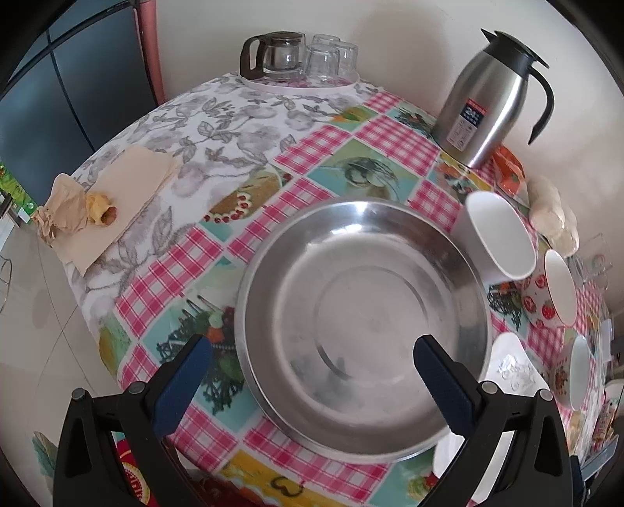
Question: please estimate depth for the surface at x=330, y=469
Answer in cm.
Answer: The camera is 14.5 centimetres from the surface at x=330, y=469.

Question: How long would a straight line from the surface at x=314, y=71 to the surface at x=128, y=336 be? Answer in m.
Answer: Somewhere around 0.511 metres.

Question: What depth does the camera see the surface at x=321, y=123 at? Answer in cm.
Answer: About 32.5 centimetres.

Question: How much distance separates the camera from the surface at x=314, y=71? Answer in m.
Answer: The surface at x=314, y=71 sits about 0.348 metres away.

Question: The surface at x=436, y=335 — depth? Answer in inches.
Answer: Approximately 8.2 inches.

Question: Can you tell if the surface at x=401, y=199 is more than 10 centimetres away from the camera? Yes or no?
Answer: Yes

